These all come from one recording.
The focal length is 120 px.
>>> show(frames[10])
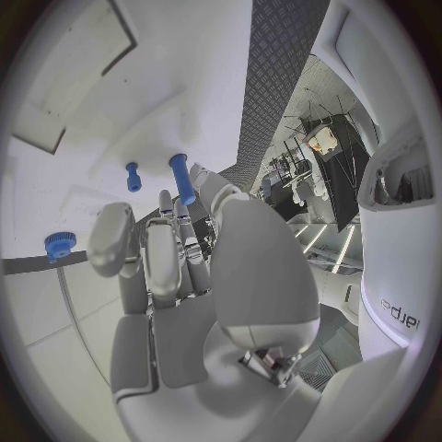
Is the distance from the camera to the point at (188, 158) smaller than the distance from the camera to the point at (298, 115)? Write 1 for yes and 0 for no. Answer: 1
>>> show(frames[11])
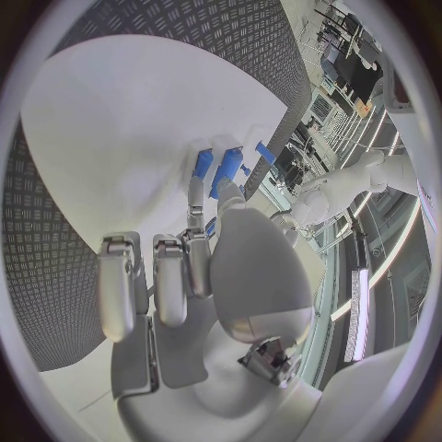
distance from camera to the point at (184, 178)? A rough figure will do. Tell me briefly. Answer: Roughly 137 mm.
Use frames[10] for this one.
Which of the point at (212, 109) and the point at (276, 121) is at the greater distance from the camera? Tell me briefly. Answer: The point at (276, 121), I'd say.
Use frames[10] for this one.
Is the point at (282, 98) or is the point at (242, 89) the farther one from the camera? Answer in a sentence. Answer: The point at (282, 98) is further away.
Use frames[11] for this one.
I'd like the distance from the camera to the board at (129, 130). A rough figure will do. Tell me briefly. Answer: Maybe 59 mm.
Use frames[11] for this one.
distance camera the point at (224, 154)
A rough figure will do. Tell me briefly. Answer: 135 mm.
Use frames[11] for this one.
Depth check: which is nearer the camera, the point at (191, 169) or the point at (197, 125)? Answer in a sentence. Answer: The point at (197, 125) is the nearer one.
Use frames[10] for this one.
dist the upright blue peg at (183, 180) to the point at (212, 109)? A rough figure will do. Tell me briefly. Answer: Roughly 61 mm.
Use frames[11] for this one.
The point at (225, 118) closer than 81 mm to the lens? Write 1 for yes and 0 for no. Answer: 0
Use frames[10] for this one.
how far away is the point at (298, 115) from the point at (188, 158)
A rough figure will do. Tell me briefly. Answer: Somewhere around 1737 mm.
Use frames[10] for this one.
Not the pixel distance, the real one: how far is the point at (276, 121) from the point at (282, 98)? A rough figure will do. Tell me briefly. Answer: 45 mm
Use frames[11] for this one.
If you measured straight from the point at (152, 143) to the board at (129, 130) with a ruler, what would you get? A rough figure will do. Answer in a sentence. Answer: I'd say 21 mm.
